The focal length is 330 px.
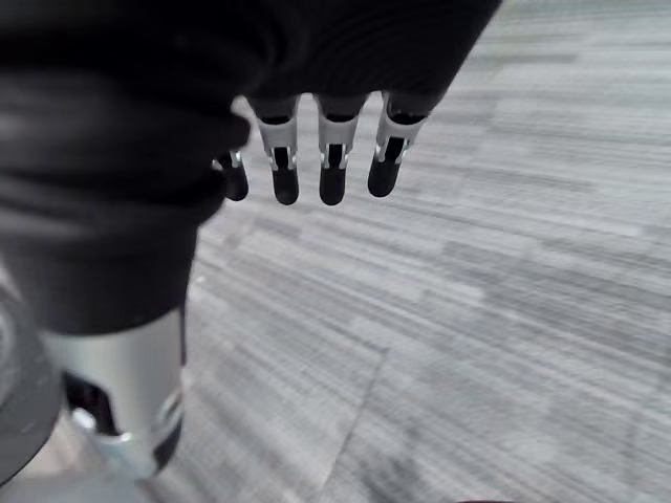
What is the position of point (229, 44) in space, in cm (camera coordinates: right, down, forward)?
(-1.6, -3.5, 5.2)

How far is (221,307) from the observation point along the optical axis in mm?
768

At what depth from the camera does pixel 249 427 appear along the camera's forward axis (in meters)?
0.607

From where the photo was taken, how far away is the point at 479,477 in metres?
0.440

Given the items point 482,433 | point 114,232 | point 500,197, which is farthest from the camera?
point 500,197

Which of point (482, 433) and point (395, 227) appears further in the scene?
point (395, 227)

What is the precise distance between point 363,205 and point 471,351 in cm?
37.4

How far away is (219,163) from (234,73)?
10.9cm

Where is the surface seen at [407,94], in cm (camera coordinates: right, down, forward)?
(2.2, -5.0, 9.3)

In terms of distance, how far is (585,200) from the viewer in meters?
0.564

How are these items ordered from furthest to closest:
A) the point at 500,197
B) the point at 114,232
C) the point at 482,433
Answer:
the point at 500,197 > the point at 482,433 > the point at 114,232

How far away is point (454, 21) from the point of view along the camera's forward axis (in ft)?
0.220

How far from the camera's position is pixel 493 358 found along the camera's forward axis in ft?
1.646

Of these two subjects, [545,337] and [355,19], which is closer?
[355,19]

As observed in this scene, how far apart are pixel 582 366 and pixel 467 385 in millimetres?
154

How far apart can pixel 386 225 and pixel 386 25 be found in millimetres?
630

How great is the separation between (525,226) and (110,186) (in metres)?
0.655

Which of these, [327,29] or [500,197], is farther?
[500,197]

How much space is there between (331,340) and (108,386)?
561mm

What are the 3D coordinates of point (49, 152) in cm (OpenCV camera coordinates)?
(-3.9, -1.7, 4.6)

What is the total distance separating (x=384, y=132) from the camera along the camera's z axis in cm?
14.2

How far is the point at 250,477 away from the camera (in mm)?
563

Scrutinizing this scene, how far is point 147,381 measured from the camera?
0.250ft
